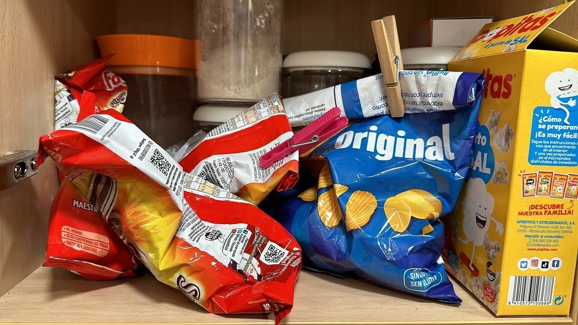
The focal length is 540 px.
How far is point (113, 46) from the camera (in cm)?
47.8
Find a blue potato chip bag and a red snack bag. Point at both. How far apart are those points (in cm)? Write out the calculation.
Blue potato chip bag: pixel (382, 198), depth: about 40.4 cm
Red snack bag: pixel (245, 151), depth: about 41.3 cm
Difference in the image plane: about 10.9 cm
Depth difference = 41.3 - 40.4 = 0.9 cm
Distance = sqrt(difference in the image plane^2 + depth difference^2) = sqrt(10.9^2 + 0.9^2) = 10.9 cm
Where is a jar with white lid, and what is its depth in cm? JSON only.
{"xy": [321, 70], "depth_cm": 47.2}
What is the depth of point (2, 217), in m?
0.357
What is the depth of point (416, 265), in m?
0.384
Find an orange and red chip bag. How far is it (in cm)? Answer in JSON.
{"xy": [179, 218], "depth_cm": 36.8}
